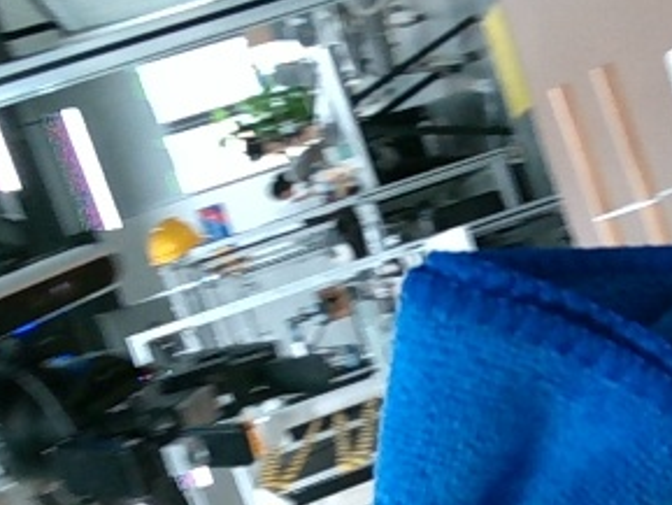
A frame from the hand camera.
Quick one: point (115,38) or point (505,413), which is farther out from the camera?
Point (115,38) lies farther out.
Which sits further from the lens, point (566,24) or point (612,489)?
It would be point (566,24).
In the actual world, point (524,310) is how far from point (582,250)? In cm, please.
Estimated: 2.7 cm.
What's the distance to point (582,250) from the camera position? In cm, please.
The camera is 15.3 cm from point (582,250).
